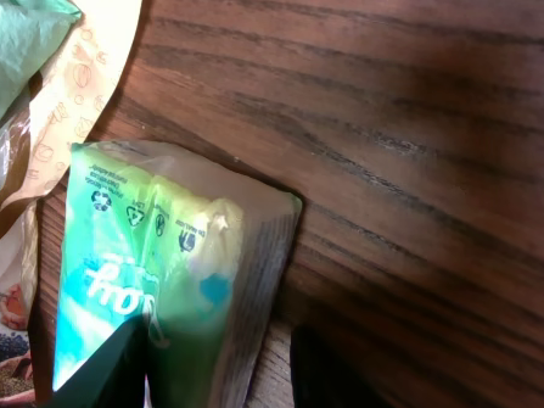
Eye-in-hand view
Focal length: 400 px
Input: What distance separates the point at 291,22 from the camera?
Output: Estimated at 8.7 centimetres.
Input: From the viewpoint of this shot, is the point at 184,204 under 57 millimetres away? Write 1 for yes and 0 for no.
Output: 0
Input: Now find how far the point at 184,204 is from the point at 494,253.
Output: ~6.0 centimetres
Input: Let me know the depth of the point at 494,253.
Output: Close to 8.0 centimetres.
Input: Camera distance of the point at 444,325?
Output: Roughly 8.6 centimetres from the viewpoint.
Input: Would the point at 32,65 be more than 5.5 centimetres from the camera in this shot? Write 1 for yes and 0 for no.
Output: 1
